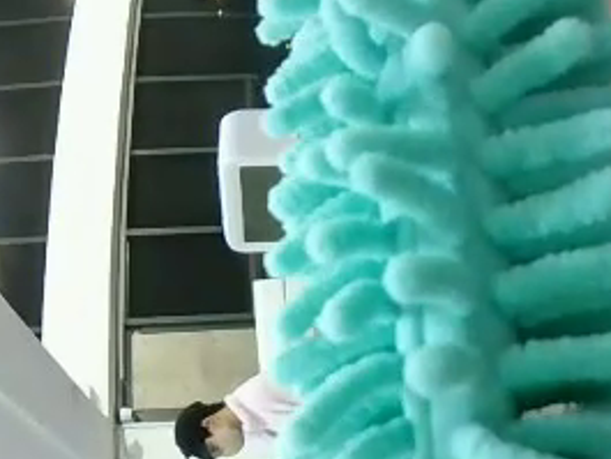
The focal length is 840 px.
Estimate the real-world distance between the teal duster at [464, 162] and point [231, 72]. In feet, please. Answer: 21.5
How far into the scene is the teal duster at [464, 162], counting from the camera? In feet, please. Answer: 0.4
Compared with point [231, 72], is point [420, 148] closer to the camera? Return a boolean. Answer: true
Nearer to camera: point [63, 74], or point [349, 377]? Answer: point [349, 377]
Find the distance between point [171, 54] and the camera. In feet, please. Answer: 21.4
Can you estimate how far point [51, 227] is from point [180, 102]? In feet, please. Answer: 4.6
